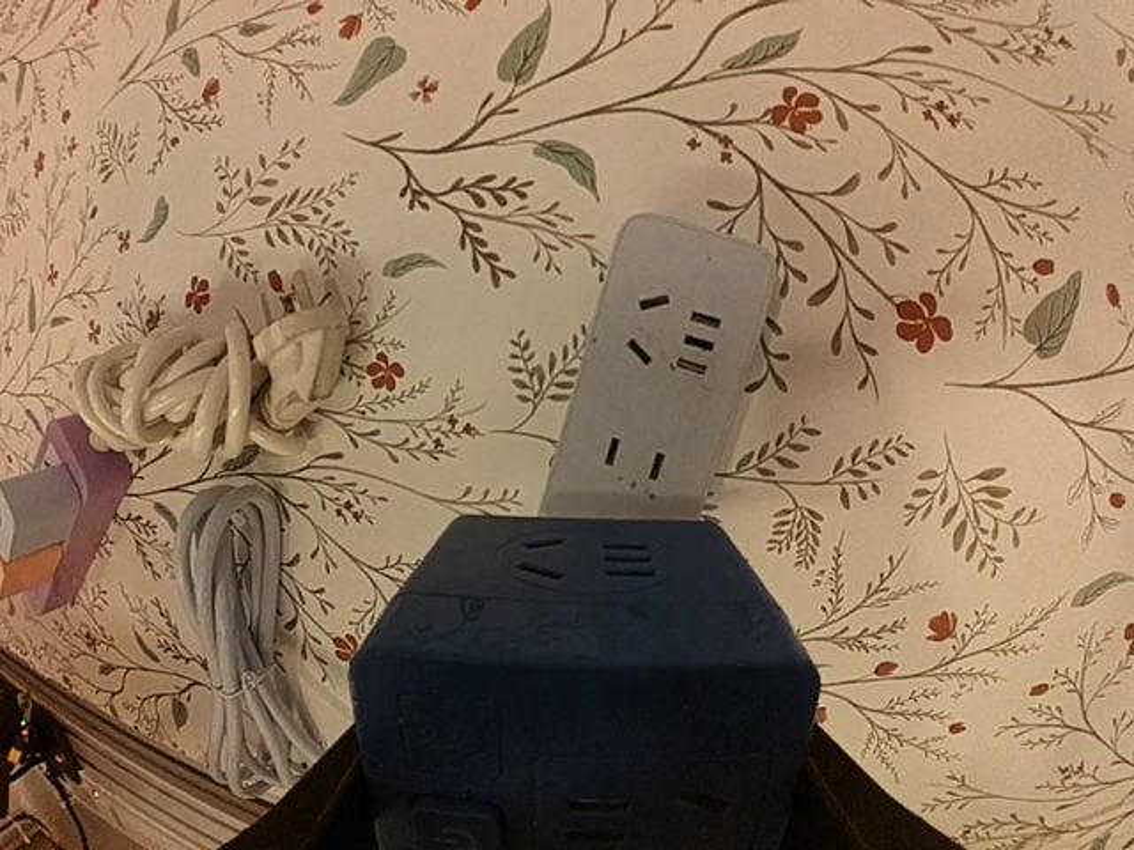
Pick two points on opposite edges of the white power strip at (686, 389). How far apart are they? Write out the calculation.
True size ≈ 4.3 cm
Edges: (585, 360), (741, 405)
Apparent size = √((741 - 585)² + (405 - 360)²) = 162 px
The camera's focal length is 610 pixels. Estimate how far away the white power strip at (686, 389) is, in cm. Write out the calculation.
Depth = focal length · true size / apparent size = 610 · 4.3 / 162 = 16.2 cm
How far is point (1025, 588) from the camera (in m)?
0.165
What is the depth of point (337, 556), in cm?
22.8
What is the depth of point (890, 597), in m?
0.178
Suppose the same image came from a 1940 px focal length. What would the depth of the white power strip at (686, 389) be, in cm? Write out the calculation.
Depth = focal length · true size / apparent size = 1940 · 4.3 / 162 = 51.5 cm
